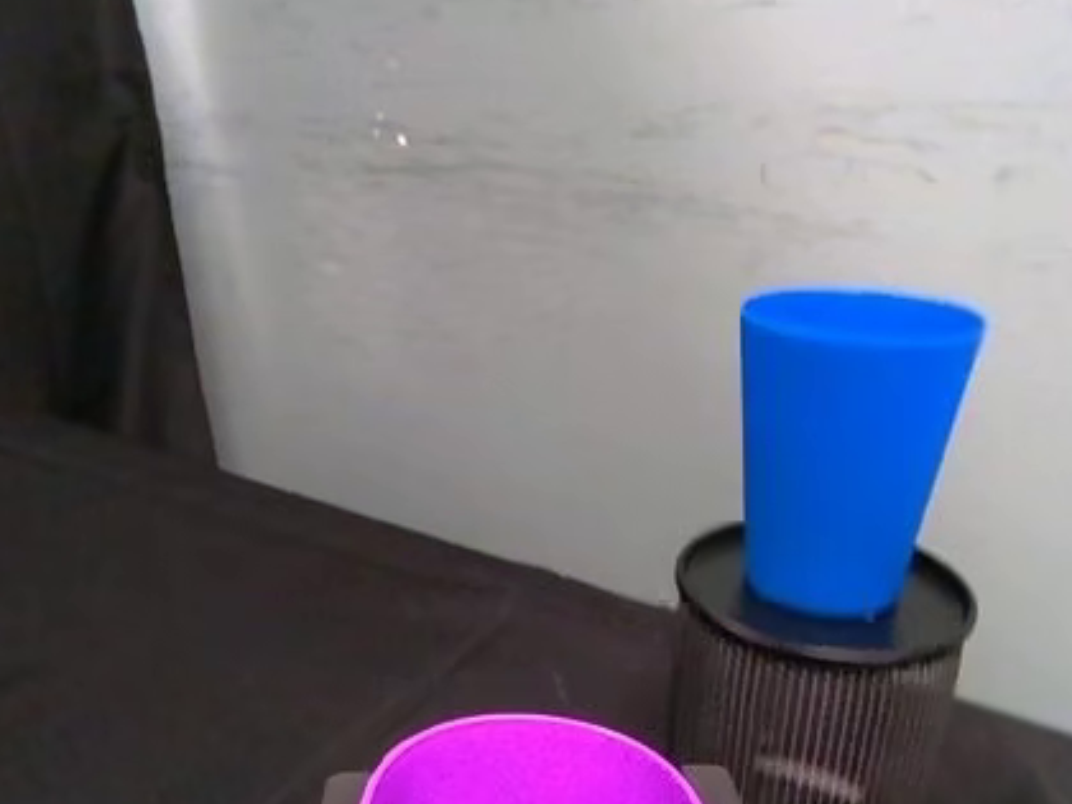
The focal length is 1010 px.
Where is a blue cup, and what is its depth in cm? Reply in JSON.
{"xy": [853, 376], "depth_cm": 24.3}
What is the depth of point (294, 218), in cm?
92.6
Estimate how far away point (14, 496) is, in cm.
60.0
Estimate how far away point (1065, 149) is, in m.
0.57
